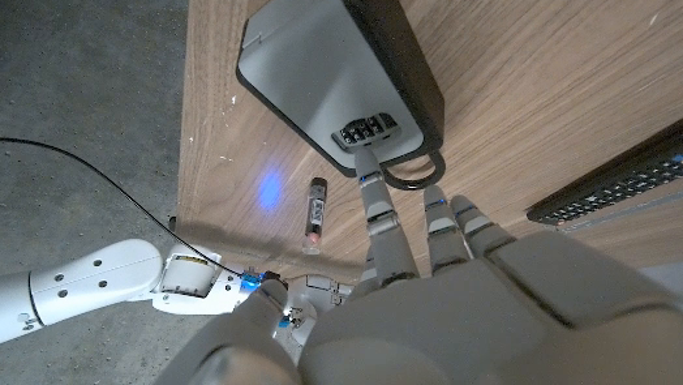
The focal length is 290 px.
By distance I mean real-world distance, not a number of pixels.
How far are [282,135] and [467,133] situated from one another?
0.534 ft

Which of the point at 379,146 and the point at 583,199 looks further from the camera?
the point at 583,199

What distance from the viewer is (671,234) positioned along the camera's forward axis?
36.2 centimetres

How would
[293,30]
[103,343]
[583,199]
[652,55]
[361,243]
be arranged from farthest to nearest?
[103,343] > [361,243] > [583,199] > [652,55] > [293,30]

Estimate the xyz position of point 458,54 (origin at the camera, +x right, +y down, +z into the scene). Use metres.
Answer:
(0.075, -0.081, 0.187)

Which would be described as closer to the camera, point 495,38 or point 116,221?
point 495,38

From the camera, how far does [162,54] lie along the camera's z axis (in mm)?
909

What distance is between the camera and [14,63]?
0.73 meters

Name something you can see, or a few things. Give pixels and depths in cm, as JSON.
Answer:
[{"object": "grey box-shaped combination lock", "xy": [327, 64], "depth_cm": 15.7}]

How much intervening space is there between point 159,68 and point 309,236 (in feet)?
2.79

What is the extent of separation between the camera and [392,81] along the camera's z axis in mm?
161

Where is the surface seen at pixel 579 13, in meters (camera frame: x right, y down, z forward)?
(0.133, -0.091, 0.159)

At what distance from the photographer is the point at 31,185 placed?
66.1 cm

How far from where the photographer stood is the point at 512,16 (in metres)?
0.17

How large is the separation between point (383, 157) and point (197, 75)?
147 millimetres

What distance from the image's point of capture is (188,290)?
40.8cm

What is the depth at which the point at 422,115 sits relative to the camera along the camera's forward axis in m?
0.18

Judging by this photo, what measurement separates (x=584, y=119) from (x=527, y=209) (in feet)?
0.48
